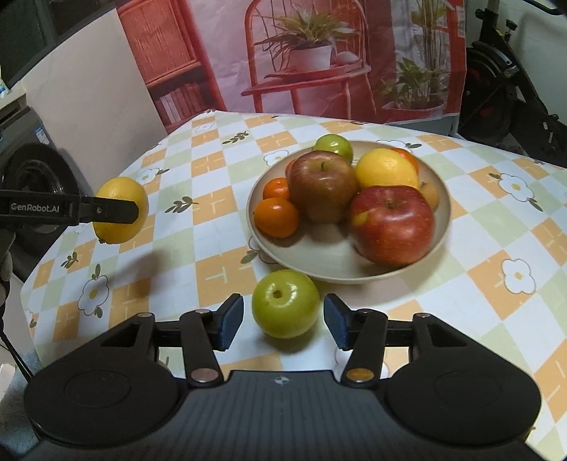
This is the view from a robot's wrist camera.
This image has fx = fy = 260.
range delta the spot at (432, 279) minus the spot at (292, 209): -1.7 in
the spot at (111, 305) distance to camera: 9.3 in
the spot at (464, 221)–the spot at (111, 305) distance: 15.0 in
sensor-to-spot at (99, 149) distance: 39.5 in
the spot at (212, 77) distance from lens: 27.3 in
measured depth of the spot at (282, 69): 28.8 in
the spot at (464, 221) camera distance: 8.6 in
